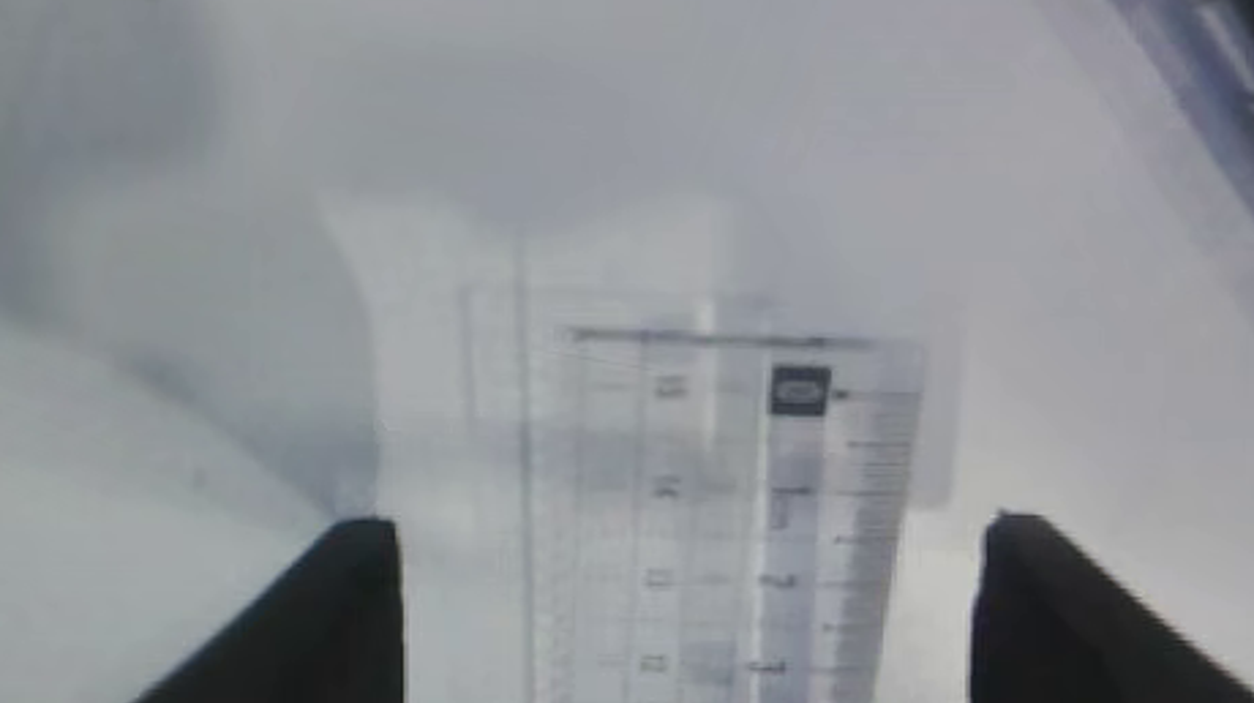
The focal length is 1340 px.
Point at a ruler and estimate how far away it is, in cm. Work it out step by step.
Location: (721, 470)
Opposite edges: (538, 632), (881, 632)
Apparent span = 881 - 538 = 343 px
Actual span: about 3.6 cm
Distance from the camera = focal length * actual span / apparent span = 1340 * 3.6 / 343 = 14.1 cm
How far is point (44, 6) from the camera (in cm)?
11.8
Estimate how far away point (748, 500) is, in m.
0.14
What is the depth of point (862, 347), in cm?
13.0
